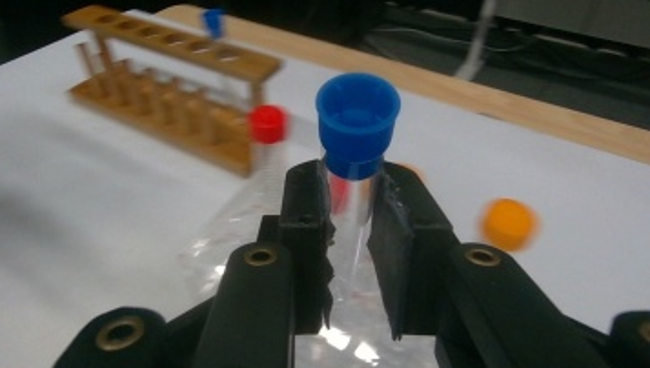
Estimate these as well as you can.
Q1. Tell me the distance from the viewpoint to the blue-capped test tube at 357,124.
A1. Around 7.3 centimetres.

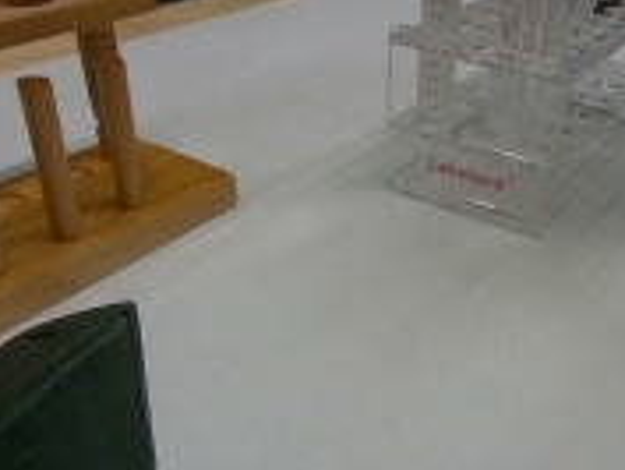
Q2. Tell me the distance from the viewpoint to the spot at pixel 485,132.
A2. Around 32.0 centimetres.

